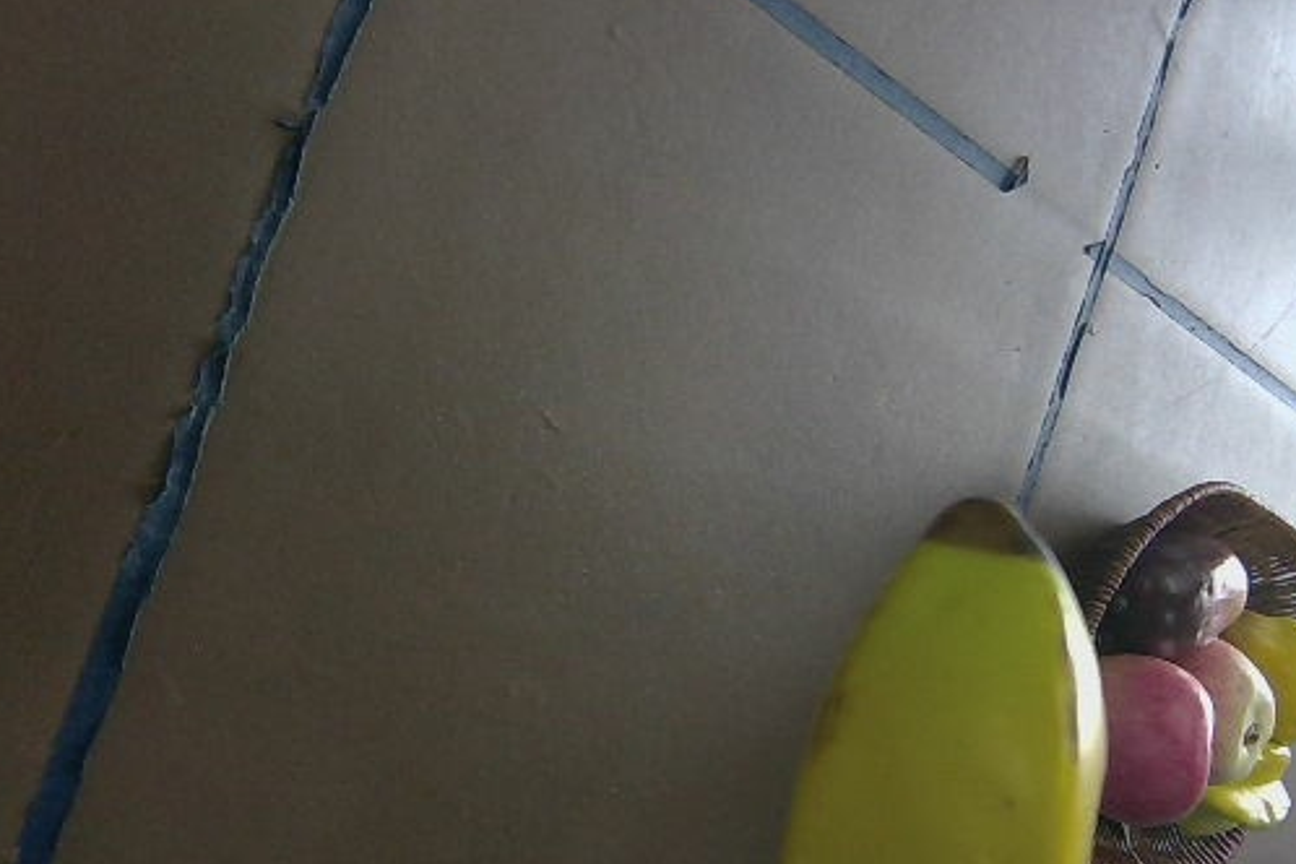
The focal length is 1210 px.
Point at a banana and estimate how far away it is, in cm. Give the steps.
Pixel: (943, 815)
Endpoints: (811, 743), (1095, 797)
Size in pixels = √((1095 − 811)² + (797 − 743)²) = 289 px
True size ≈ 5.4 cm
Distance from the camera = focal length × true size ÷ size in pixels = 1210 × 5.4 ÷ 289 = 22.6 cm
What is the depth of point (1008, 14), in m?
0.52
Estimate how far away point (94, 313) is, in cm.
29.4
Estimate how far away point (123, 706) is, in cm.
31.5
